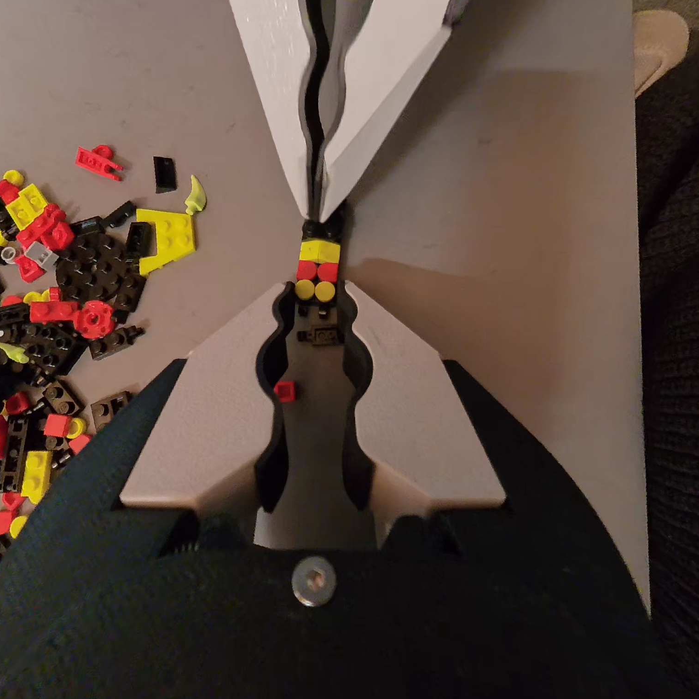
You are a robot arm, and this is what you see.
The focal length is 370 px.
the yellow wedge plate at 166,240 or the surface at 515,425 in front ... The surface at 515,425.
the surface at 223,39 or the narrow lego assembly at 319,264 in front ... The narrow lego assembly at 319,264.
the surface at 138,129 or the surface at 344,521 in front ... The surface at 344,521.
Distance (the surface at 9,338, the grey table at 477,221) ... 20.3 cm.
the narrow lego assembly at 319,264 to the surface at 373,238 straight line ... 2.8 cm.
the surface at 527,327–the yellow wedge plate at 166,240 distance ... 15.3 cm.
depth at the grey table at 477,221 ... 15.9 cm.
